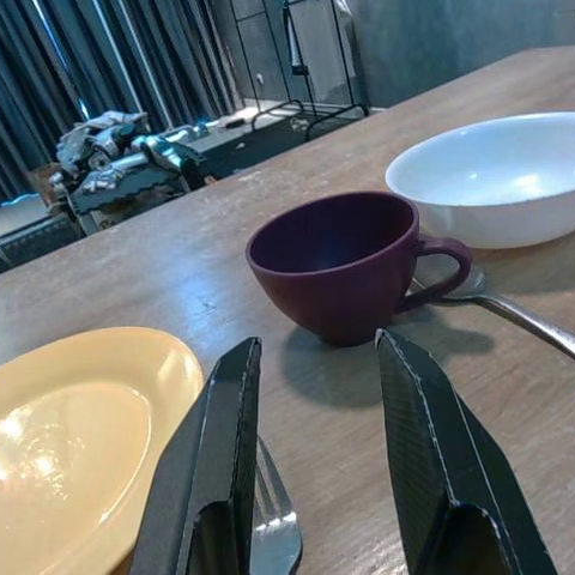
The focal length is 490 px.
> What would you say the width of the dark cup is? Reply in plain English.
I'd put it at 8.4 cm.
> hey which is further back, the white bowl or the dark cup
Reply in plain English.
Farther: the white bowl
